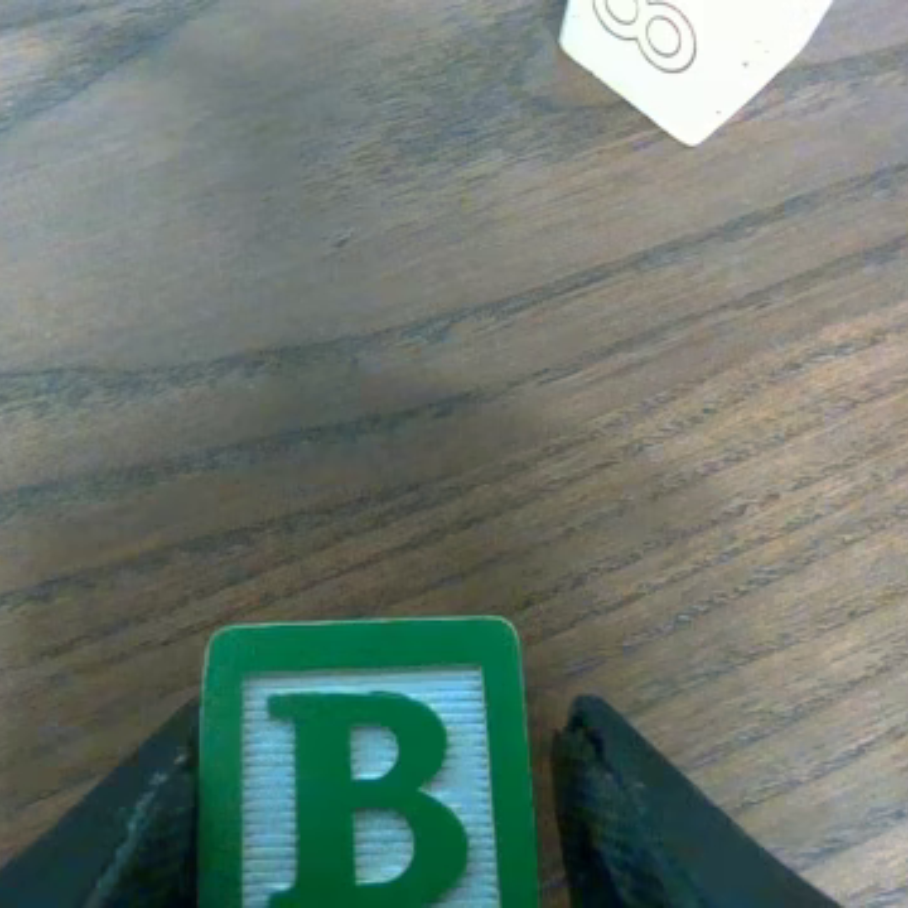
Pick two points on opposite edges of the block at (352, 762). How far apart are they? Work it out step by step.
True size ≈ 3.1 cm
Opposite edges: (200, 762), (528, 762)
Size in the image = 528 − 200 = 328 px
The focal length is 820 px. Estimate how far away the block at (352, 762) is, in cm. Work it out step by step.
Distance = focal length × true size ÷ size in the image = 820 × 3.1 ÷ 328 = 7.8 cm
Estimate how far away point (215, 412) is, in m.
0.117
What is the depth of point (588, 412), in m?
0.116
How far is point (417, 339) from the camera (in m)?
0.120
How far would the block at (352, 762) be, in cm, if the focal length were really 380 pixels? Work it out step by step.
Distance = focal length × true size ÷ size in the image = 380 × 3.1 ÷ 328 = 3.6 cm
